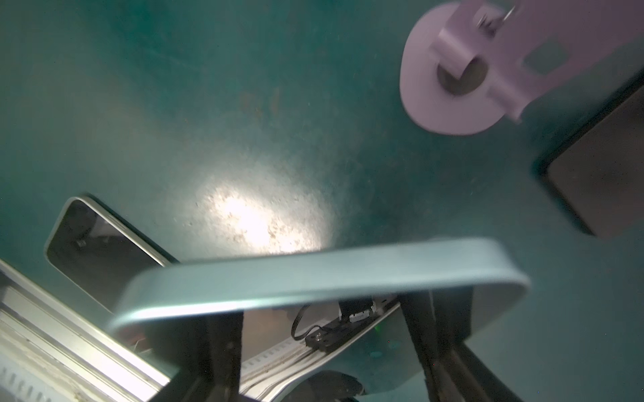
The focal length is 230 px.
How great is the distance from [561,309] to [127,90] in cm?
39.1

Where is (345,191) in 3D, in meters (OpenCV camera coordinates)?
(0.012, -0.002, 0.183)

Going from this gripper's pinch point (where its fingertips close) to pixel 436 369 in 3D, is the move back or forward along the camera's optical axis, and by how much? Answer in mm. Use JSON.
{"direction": "back", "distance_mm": 17}

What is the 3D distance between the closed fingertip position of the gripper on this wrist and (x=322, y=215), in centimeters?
10.0

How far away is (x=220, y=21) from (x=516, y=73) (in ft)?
0.651

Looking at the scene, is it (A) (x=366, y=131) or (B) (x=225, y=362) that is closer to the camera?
(B) (x=225, y=362)

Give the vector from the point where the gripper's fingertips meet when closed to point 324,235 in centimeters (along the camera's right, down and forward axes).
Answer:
(-0.4, -1.9, 9.6)

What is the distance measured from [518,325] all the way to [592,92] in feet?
0.566

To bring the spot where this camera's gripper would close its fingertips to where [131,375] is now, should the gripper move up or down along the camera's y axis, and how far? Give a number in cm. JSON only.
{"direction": "down", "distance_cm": 12.2}

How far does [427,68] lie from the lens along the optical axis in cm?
16.3

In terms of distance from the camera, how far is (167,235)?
205 millimetres

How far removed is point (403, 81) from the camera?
0.167 metres

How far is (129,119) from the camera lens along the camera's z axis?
19.2 cm

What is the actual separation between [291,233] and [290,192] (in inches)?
1.31

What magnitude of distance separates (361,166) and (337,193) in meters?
0.028

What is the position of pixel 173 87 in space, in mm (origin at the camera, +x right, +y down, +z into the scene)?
(-129, -82, 184)

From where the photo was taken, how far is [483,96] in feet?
0.532

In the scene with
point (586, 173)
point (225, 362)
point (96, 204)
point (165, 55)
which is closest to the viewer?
point (225, 362)

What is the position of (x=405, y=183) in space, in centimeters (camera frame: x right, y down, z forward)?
(5.8, -0.9, 17.8)

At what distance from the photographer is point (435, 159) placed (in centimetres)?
17.3

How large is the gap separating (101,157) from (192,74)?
111 millimetres

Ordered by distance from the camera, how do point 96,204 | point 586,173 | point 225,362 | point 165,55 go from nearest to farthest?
point 225,362 → point 586,173 → point 165,55 → point 96,204

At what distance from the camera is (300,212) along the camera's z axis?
0.189 meters

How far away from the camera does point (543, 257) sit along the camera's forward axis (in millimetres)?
176

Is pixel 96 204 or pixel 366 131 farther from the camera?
pixel 96 204

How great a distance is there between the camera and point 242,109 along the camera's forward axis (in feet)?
0.595

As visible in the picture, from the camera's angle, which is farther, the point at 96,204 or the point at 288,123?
the point at 96,204
